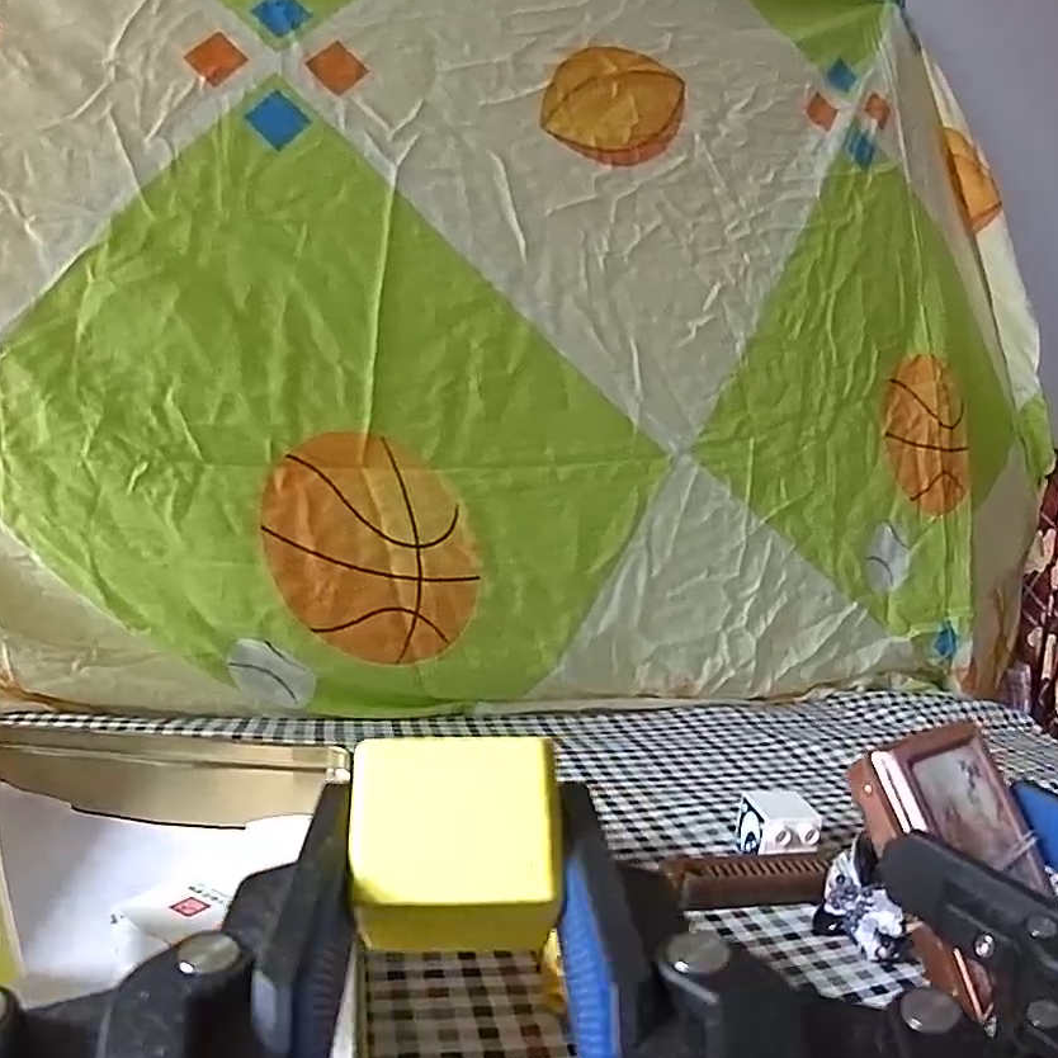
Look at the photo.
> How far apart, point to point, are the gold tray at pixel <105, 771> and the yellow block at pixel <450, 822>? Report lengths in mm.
304mm.
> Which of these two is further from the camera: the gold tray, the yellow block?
The gold tray.
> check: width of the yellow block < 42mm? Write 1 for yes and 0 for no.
1
